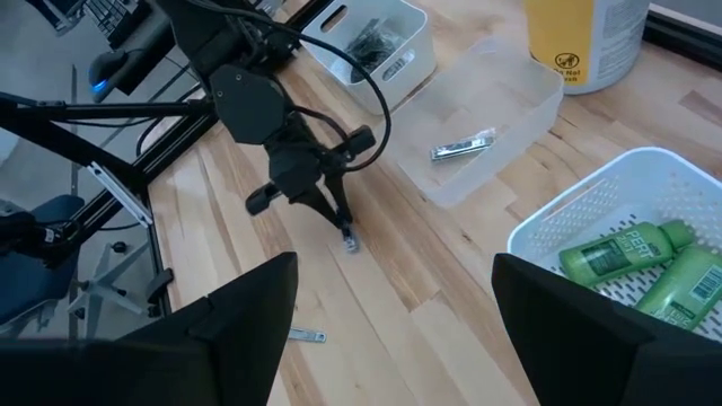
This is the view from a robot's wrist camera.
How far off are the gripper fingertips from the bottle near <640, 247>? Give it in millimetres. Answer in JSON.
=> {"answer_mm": 303}
